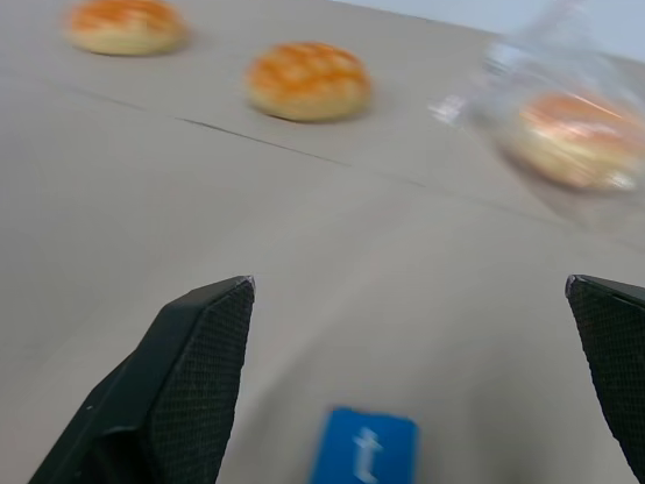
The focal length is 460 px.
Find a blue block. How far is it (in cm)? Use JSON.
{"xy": [363, 470], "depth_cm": 14.0}
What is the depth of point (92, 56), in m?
0.387
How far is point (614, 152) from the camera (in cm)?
28.8
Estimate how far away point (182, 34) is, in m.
0.433
